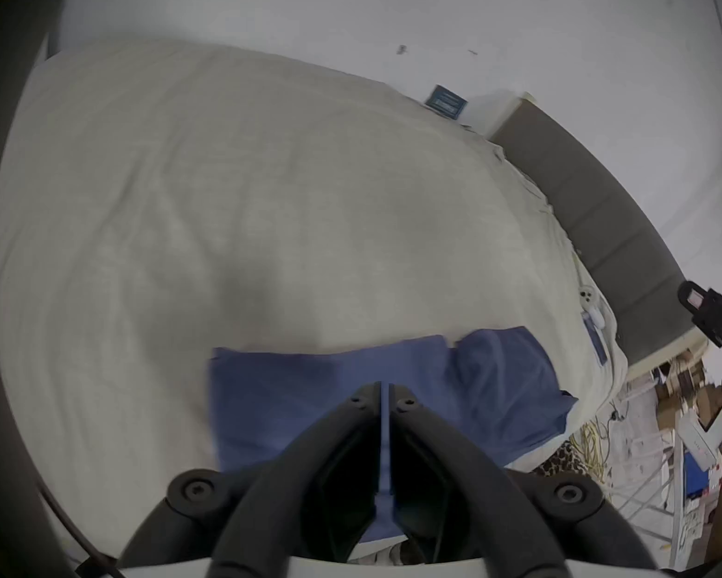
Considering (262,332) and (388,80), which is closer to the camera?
(262,332)

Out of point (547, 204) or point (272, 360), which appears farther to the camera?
point (547, 204)

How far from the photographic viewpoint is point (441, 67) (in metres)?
0.787

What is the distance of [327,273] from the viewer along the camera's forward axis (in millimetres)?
276

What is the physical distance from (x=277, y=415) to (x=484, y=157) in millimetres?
941

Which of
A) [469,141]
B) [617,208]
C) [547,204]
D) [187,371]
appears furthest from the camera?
[469,141]

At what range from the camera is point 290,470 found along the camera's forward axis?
0.188 ft

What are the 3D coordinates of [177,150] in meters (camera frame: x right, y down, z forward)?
(-0.244, -0.171, 0.258)

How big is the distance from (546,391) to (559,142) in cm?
94.6

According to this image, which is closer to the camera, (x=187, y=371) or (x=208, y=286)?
(x=187, y=371)

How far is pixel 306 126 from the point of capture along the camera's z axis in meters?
0.404

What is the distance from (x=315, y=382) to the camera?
0.675ft

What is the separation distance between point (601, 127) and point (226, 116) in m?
1.978

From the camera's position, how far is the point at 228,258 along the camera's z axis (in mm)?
234

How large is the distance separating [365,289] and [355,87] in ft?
2.387

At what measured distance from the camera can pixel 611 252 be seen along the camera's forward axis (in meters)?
0.535

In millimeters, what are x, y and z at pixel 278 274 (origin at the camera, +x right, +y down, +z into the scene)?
(-81, -13, 250)

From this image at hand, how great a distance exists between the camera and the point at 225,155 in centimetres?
28.8

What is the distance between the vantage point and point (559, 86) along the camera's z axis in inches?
31.05

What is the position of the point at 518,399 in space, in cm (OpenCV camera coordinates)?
(18.0, 13.4, 25.5)

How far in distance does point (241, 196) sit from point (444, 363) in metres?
0.294

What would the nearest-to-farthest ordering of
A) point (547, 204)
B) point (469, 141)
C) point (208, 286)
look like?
1. point (208, 286)
2. point (547, 204)
3. point (469, 141)

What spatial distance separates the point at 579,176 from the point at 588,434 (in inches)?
58.74
